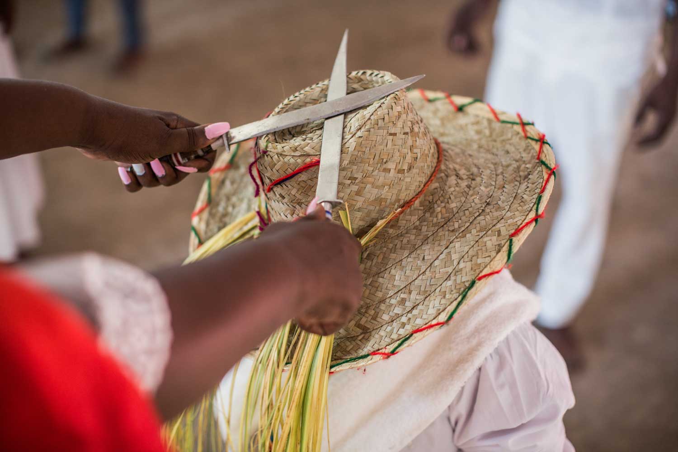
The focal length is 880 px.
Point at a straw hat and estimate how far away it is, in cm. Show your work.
Position in the image: (411, 173)
Edge pixels: (202, 192), (543, 206)
Apparent span = sqrt((543 - 202)^2 + (206 - 192)^2) = 341 px
Real span: about 36.0 cm
Distance from the camera = focal length * real span / apparent span = 880 * 36.0 / 341 = 92.9 cm
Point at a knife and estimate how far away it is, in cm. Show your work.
Position in the image: (296, 117)
Edge pixels: (164, 160), (422, 77)
Apparent span = sqrt((422 - 164)^2 + (160 - 77)^2) = 271 px
Real span: about 28.5 cm
Distance from the camera = focal length * real span / apparent span = 880 * 28.5 / 271 = 92.5 cm
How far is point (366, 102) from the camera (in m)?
0.918
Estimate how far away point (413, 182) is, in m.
0.923
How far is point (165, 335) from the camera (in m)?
0.645
